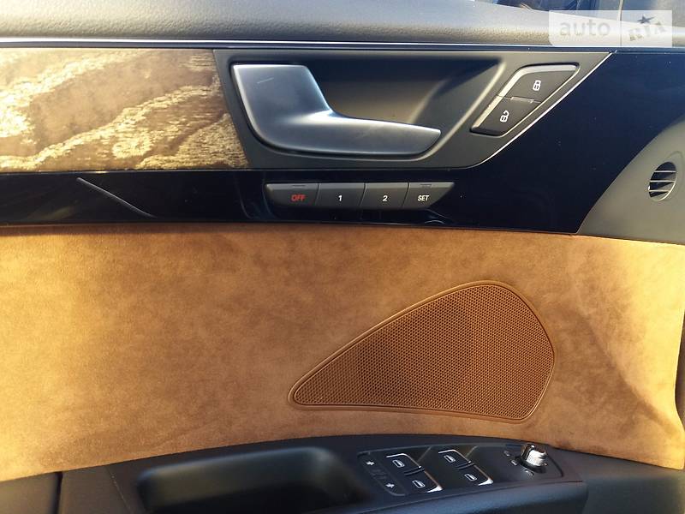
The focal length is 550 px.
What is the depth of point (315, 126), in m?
0.319
